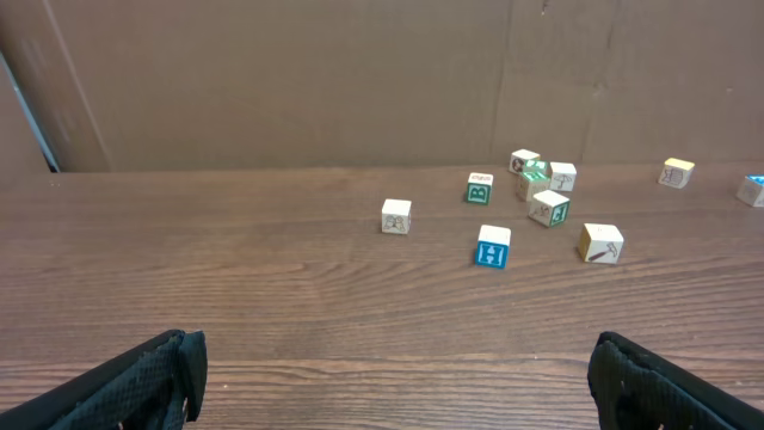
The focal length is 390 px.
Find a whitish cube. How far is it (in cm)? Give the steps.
Position in the image: (601, 244)
Endpoints: (600, 262), (602, 225)
Size in the image = √((602 − 600)² + (262 − 225)²) = 37 px
Actual size ≈ 3.8 cm
Depth = focal length × actual size ÷ size in the image = 390 × 3.8 ÷ 37 = 40.1 cm
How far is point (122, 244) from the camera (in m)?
0.444
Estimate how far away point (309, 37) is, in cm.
55.7
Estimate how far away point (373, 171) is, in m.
0.614
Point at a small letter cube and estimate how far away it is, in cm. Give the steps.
Position in the image: (492, 252)
Endpoints: (489, 267), (497, 227)
Size in the image = √((497 − 489)² + (267 − 227)²) = 41 px
Actual size ≈ 4.1 cm
Depth = focal length × actual size ÷ size in the image = 390 × 4.1 ÷ 41 = 39.0 cm
